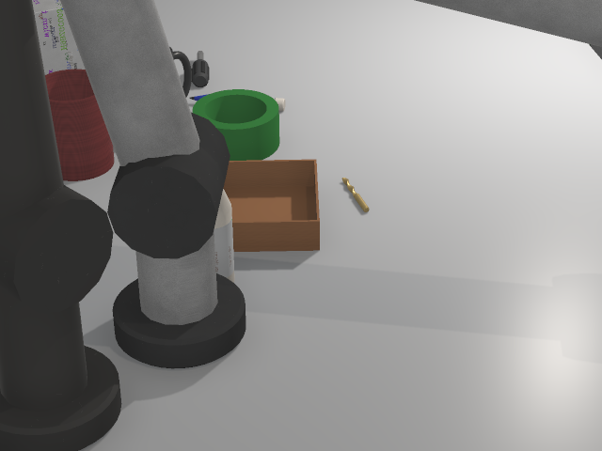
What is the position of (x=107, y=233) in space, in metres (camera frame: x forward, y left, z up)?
(1.221, 0.165, -0.007)

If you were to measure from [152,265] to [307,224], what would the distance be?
0.785 ft

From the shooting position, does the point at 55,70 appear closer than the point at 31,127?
No

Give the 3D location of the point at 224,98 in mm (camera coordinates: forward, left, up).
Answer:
(1772, 95, 158)

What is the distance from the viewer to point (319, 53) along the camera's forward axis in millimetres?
1983

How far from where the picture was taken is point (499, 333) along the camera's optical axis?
1.431m

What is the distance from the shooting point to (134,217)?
130.7cm

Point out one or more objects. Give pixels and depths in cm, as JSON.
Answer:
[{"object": "tray", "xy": [274, 205], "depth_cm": 163.6}, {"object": "mug", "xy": [78, 126], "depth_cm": 165.6}]

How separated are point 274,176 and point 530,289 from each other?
342 mm

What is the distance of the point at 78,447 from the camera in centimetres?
128.1

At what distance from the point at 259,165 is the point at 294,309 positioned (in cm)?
24.7

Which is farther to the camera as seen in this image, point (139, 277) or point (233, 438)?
point (139, 277)

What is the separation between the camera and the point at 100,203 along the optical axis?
5.413ft

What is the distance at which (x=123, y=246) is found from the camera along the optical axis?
1.572 m

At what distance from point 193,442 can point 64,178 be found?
1.652 feet

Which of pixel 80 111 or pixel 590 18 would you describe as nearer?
pixel 590 18

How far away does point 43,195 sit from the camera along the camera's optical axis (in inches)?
46.23

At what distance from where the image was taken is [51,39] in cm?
171.9
